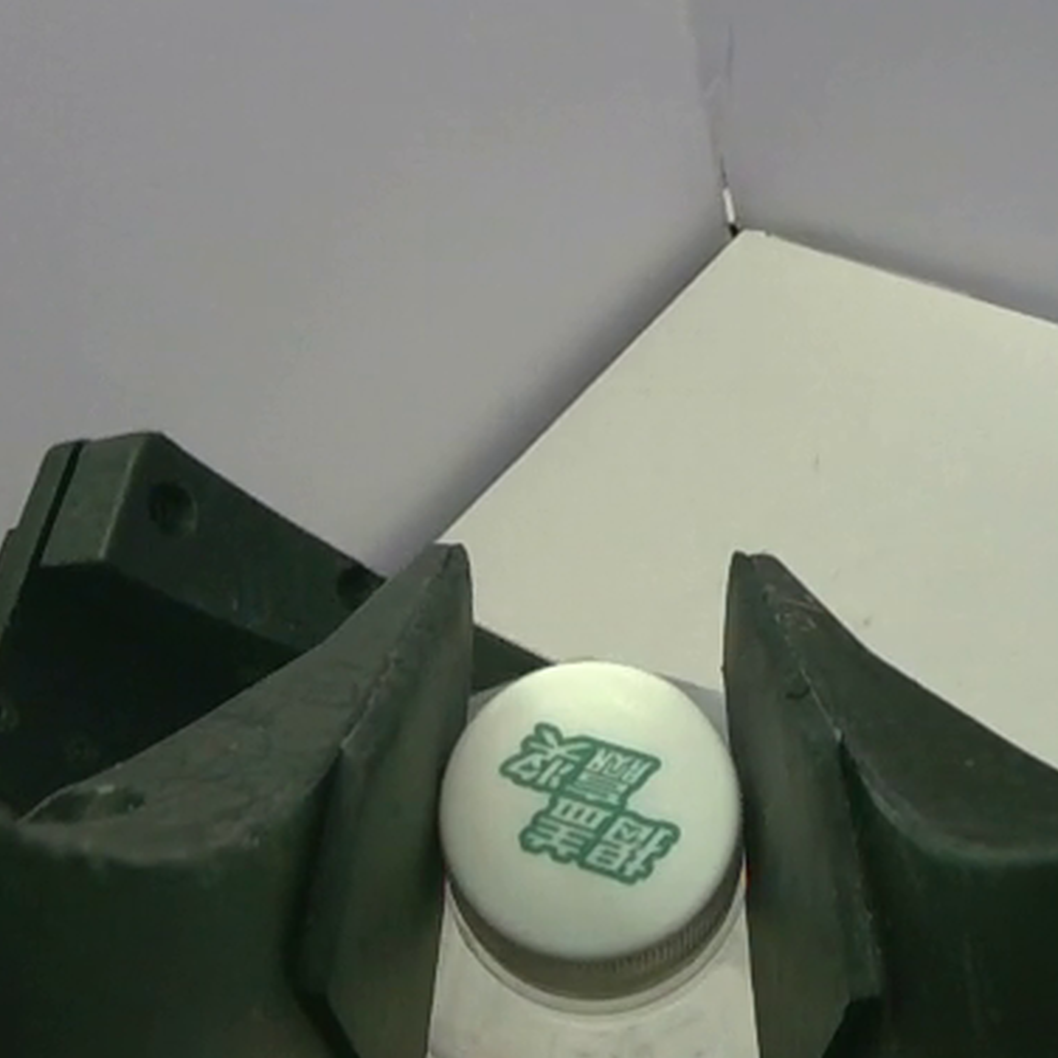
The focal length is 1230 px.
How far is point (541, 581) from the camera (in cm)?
79.9
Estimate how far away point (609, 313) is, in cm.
92.5
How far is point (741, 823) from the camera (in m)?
0.118
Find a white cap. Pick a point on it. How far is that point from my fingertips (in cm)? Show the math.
Where the fingertips would meet: pixel (593, 568), depth: about 14.9 cm
White cap: pixel (589, 814), depth: about 11.1 cm
Forward = object depth - fingertip depth = 11.1 - 14.9 = -3.8 cm
Right of the fingertips: about 0.0 cm
Down from the fingertips: about 1.8 cm
Total distance = sqrt(forward^2 + right^2 + down^2) = sqrt((-3.8)^2 + 0.0^2 + 1.8^2) = 4.2 cm
